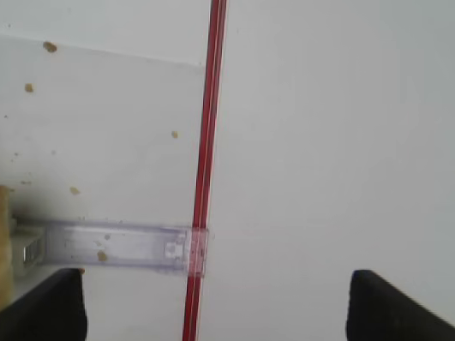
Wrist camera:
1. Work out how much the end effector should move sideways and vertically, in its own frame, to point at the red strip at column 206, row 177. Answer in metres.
Move the gripper 0.006 m left and 0.034 m down.
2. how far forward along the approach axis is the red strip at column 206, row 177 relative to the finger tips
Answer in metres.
Around 0.192 m forward.
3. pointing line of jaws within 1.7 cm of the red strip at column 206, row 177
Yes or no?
No
